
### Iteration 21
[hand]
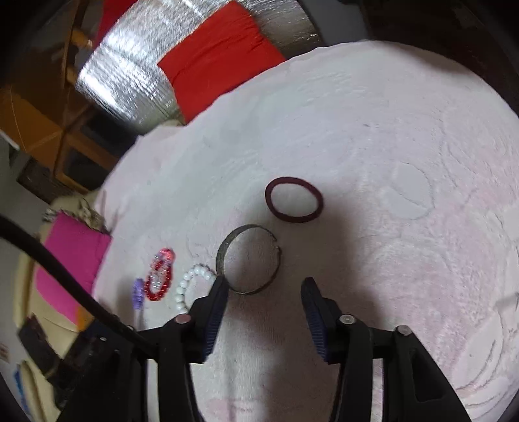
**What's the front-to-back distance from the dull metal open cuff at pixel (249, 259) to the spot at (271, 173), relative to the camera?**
Roughly 28 mm.

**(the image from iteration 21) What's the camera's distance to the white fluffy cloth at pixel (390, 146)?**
141 mm.


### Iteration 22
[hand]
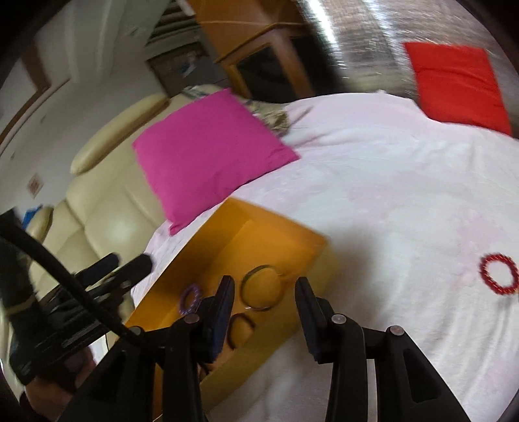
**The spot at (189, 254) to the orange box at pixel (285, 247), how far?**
I'd say 155 mm.

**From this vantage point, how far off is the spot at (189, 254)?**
Close to 307 mm.

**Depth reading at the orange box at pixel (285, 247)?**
Approximately 268 mm.

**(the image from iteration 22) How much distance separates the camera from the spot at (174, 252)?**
The spot at (174, 252) sits about 430 mm away.


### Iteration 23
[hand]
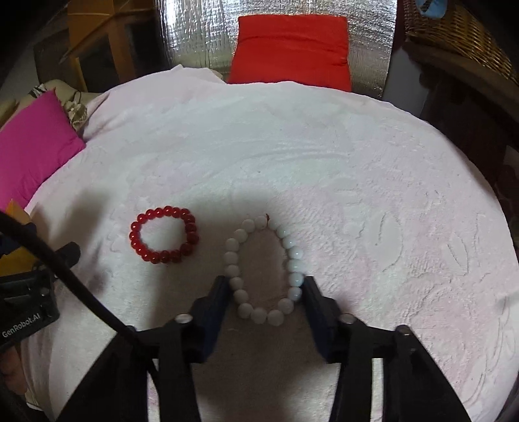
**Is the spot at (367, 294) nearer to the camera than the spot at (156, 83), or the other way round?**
The spot at (367, 294) is nearer the lens.

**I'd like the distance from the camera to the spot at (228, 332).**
107 mm.

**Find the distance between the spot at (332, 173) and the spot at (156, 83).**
I get 527 mm.

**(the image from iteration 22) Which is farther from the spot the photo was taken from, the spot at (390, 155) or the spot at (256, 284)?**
The spot at (390, 155) is the more distant one.

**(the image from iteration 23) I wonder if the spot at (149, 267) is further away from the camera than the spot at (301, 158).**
No.

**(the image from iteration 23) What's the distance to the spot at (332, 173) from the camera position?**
181 mm.

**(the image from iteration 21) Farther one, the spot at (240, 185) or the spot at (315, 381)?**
I think the spot at (240, 185).

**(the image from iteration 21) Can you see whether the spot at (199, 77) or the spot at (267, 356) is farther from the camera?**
The spot at (199, 77), it's more distant.

